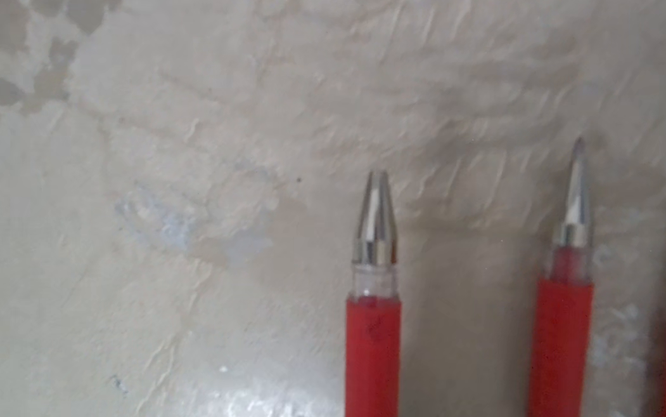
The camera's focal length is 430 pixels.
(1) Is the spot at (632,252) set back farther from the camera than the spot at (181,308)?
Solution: no
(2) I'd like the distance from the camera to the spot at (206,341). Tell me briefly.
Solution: It's 11.5 centimetres away.
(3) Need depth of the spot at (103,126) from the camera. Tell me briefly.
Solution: It's 11.9 centimetres away.
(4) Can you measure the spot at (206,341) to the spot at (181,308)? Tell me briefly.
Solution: Around 1.1 centimetres, point to point.
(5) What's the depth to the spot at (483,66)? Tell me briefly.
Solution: Roughly 8.9 centimetres.
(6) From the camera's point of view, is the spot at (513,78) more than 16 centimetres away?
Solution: no
